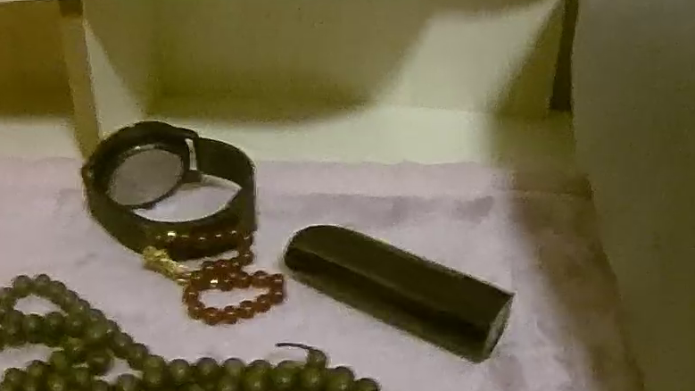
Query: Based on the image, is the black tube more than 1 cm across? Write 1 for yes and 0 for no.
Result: 1
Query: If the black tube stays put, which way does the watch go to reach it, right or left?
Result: Right.
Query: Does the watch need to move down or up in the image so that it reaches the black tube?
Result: Down.
